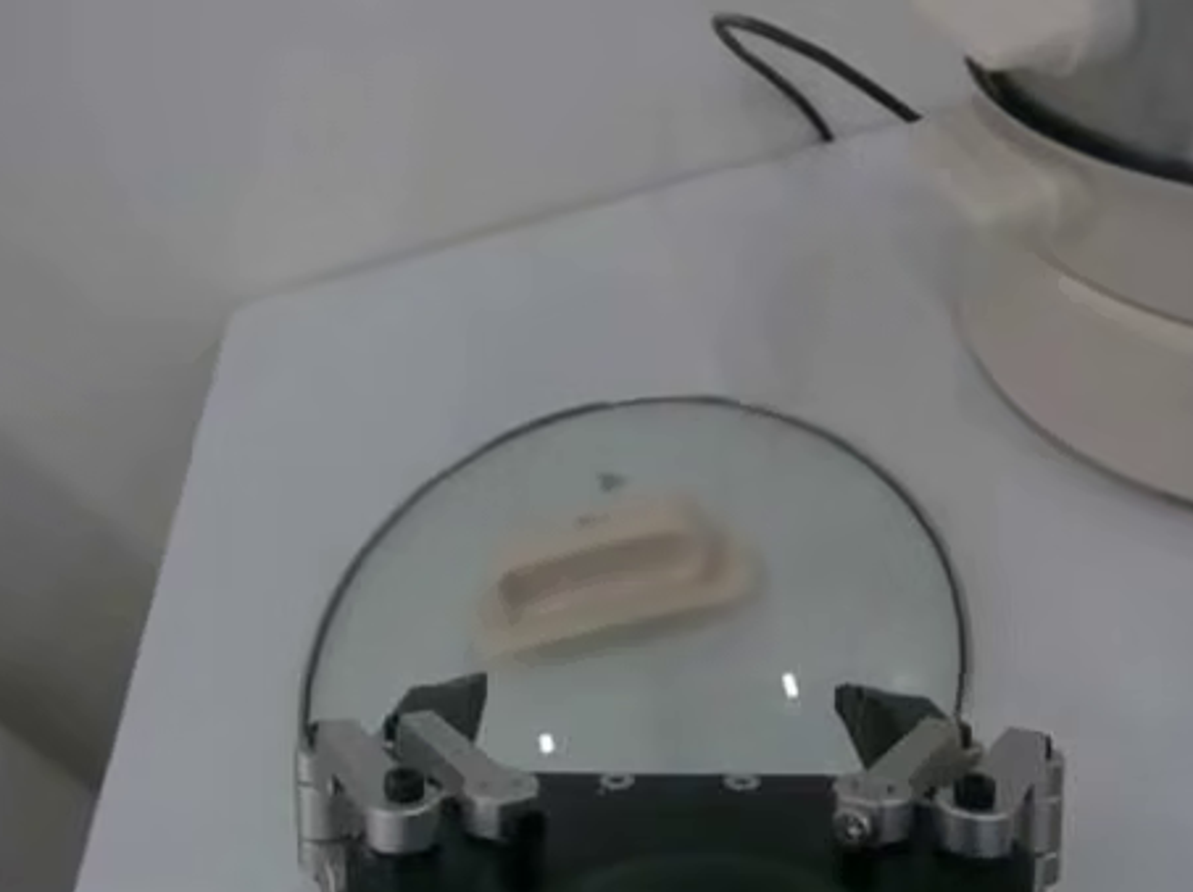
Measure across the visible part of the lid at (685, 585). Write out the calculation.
Physical size ≈ 27.2 cm
Endpoints: (341, 585), (952, 585)
Size in pixels = 952 - 341 = 611 px
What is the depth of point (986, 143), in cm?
32.7
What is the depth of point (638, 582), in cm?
34.3
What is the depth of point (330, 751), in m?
0.17
